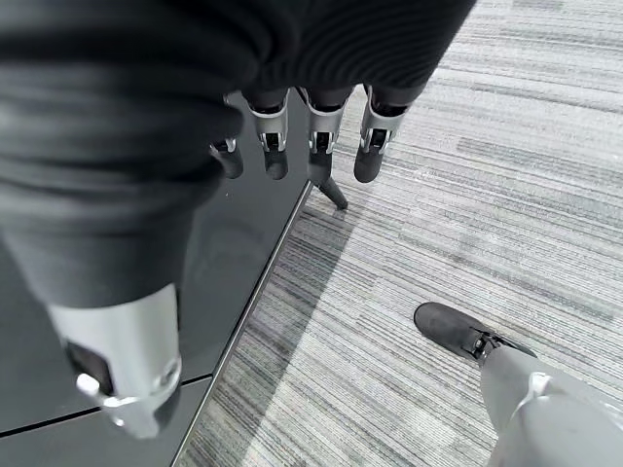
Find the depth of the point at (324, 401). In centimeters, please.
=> About 58.1 cm.
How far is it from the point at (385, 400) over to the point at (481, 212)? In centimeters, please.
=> roughly 36.5 cm
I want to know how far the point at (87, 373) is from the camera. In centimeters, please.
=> It's about 6.6 cm away.
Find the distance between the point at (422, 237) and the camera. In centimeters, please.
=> 56.6 cm, roughly.
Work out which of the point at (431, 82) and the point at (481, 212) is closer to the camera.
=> The point at (481, 212) is closest.
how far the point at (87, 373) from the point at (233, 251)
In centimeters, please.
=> It comes to 27.5 cm.
